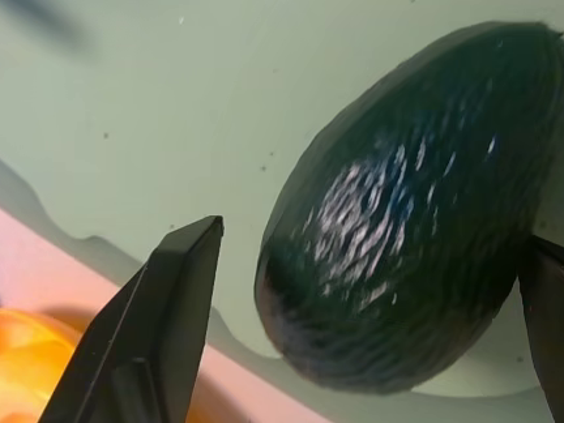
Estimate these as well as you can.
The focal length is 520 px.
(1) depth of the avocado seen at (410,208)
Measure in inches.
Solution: 3.4
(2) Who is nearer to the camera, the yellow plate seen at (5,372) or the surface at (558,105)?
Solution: surface at (558,105)
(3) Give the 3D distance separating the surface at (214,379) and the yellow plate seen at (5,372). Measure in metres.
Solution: 0.119
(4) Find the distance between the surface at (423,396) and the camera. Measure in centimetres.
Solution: 16.7
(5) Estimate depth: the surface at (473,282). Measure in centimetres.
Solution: 9.7
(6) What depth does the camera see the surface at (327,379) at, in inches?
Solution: 4.4
